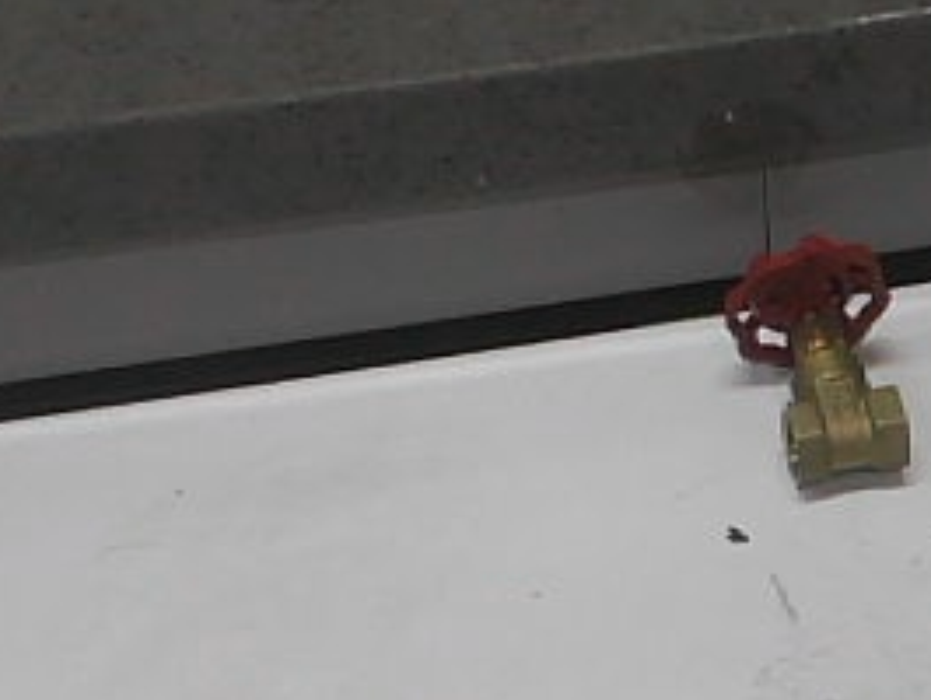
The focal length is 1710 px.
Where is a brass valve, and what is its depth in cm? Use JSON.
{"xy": [824, 292], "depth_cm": 51.8}
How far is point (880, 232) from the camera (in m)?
0.572
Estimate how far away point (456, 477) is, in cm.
51.9
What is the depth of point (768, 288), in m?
0.516
